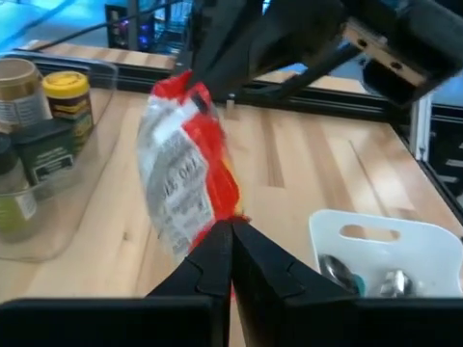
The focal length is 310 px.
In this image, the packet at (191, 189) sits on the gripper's left.
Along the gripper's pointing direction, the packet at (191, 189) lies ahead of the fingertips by 33 millimeters.
